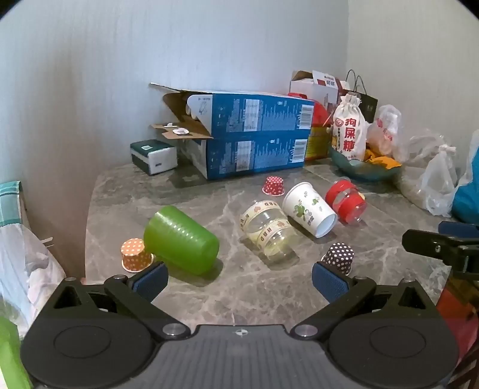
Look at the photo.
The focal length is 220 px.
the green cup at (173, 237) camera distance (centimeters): 25.9
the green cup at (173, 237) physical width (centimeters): 6.1
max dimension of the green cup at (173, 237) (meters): 0.096
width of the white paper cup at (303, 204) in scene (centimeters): 5.8
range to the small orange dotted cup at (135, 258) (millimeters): 270
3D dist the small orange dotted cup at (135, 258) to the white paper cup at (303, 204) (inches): 10.5
